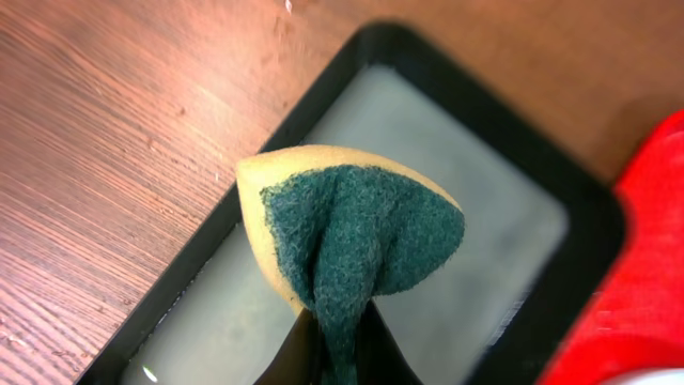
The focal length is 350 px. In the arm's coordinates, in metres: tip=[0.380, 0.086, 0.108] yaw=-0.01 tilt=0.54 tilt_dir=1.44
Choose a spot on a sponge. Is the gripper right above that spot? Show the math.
Sponge: pixel (355, 224)
Where the gripper would land: (338, 315)
Offset right in the picture ≈ 0.002 m
Offset up in the picture ≈ 0.025 m
Picture right, in the arm's axes = (cos(yaw), sin(yaw)) = (cos(-0.01), sin(-0.01)) = (1.000, -0.010)
Picture up, in the arm's axes = (-sin(yaw), cos(yaw)) = (0.010, 1.000)
Move = offset right · picture right + offset up · picture up = 0.002 · (1.000, -0.010) + 0.025 · (0.010, 1.000) = (0.002, 0.025) m
Target = tip + move = (0.380, 0.086) + (0.002, 0.025) = (0.382, 0.111) m
Distance to move = √(0.002² + 0.025²) = 0.025 m
Lined up (within 0.02 m)? 0.025 ≥ 0.02, so no
